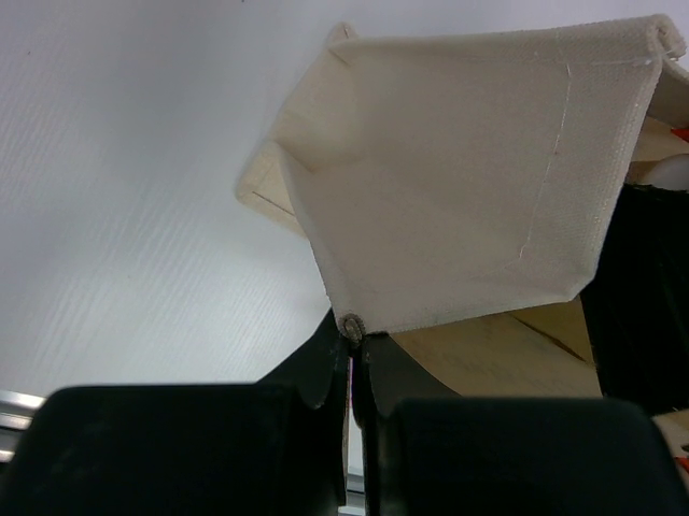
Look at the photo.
<question>If you measured straight from the surface at 494,440 to the surface at 238,165 with a ruler, what would you get (meters)?</question>
<answer>0.296 m</answer>
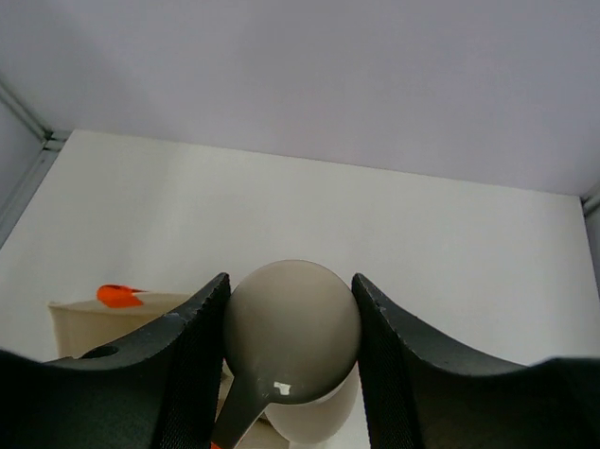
<question>If you measured straight from the surface at 167,165 to the surface at 425,326 with a ruler, what would you get (meters)?</question>
<answer>0.793 m</answer>
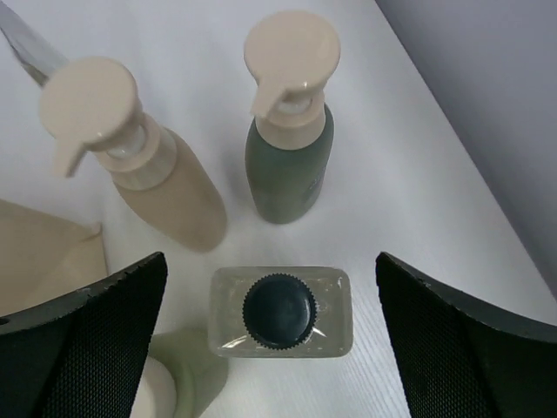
<question>If you measured straight from the surface at 288,263 to the surface at 370,236 with a ruler, what would you get (meters)?</question>
<answer>0.088 m</answer>
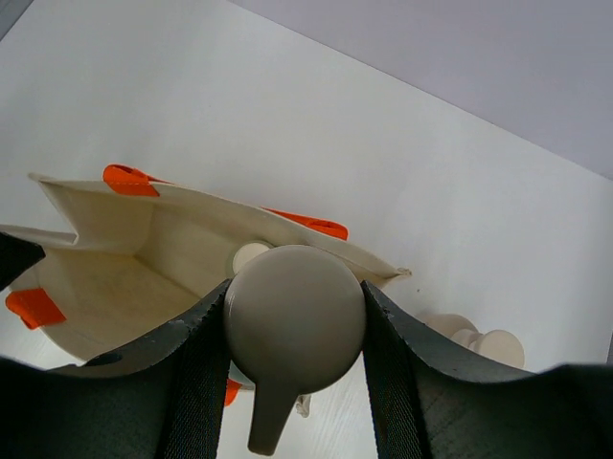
<question>If you measured straight from the surface at 442,238 to the surface at 87,74 with a ruler, what would you get (meters)?</question>
<answer>0.637 m</answer>
